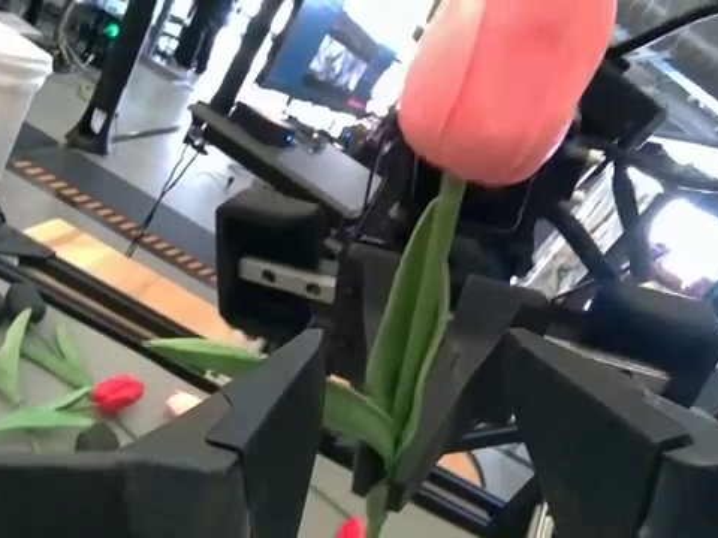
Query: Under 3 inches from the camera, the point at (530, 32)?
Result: No
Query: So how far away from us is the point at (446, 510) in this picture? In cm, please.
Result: I'd estimate 61.3 centimeters.
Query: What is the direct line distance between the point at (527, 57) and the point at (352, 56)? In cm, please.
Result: 124.6 centimeters
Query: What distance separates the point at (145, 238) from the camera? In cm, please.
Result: It's roughly 241.6 centimeters from the lens.
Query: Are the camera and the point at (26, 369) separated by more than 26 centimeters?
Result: Yes
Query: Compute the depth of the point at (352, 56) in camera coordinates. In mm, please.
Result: About 1257 millimeters from the camera.
